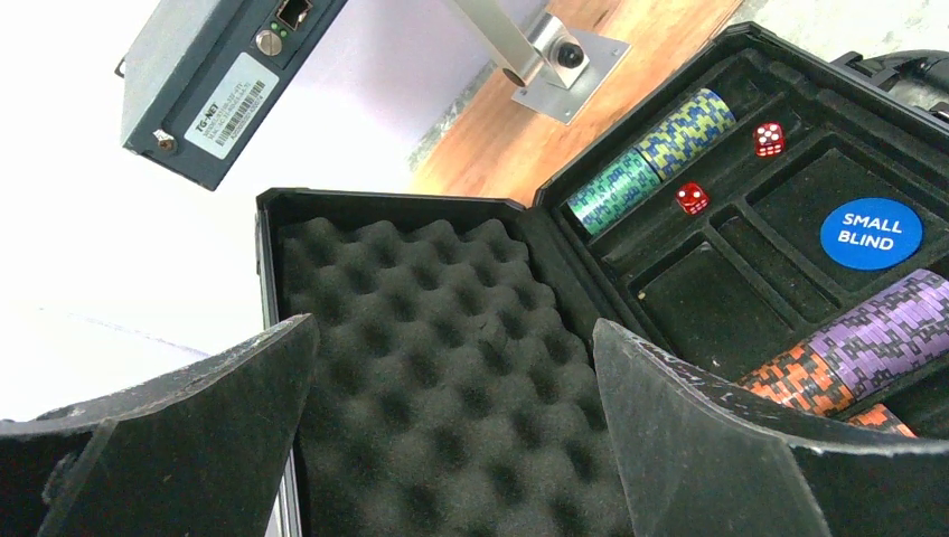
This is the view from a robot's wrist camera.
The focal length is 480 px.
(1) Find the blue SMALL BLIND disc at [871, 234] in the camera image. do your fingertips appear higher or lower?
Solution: lower
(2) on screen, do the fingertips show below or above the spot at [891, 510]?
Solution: above
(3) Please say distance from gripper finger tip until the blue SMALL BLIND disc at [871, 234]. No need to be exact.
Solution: approx 29cm
